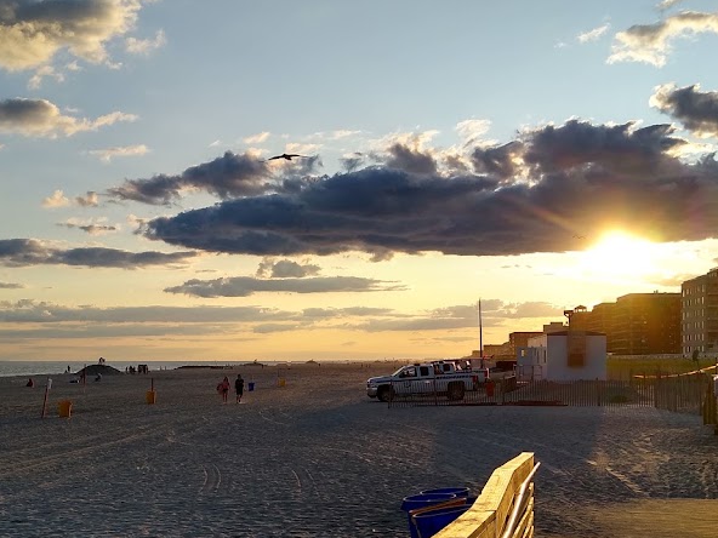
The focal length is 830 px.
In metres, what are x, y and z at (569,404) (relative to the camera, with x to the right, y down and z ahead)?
(9.51, 6.21, 38.10)

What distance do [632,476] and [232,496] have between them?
7851 mm

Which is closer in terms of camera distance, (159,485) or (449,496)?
(449,496)

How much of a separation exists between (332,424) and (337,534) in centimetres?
1737

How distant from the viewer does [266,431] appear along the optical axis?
2596 cm

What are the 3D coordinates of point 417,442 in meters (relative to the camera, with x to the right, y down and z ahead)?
(1.60, 4.79, 22.58)

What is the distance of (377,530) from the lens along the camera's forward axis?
11.4 meters

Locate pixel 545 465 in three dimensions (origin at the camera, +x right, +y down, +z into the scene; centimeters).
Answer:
(400, 427, 1793)

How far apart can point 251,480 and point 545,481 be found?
18.4ft

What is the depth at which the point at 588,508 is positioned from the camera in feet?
41.4

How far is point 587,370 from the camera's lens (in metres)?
46.4

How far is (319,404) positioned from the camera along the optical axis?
4011 cm

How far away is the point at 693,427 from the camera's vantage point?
2668cm

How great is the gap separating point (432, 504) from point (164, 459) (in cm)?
1169

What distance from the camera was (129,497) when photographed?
1400 centimetres

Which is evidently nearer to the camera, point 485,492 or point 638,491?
point 485,492

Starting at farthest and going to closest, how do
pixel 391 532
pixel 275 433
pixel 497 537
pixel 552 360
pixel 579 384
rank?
pixel 552 360
pixel 579 384
pixel 275 433
pixel 391 532
pixel 497 537

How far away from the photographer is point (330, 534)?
36.2ft

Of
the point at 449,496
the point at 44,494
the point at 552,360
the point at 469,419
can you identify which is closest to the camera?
the point at 449,496

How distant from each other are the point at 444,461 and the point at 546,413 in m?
15.1

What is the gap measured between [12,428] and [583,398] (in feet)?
82.4

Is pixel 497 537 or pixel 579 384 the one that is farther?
pixel 579 384

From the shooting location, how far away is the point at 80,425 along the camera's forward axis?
28.5 metres
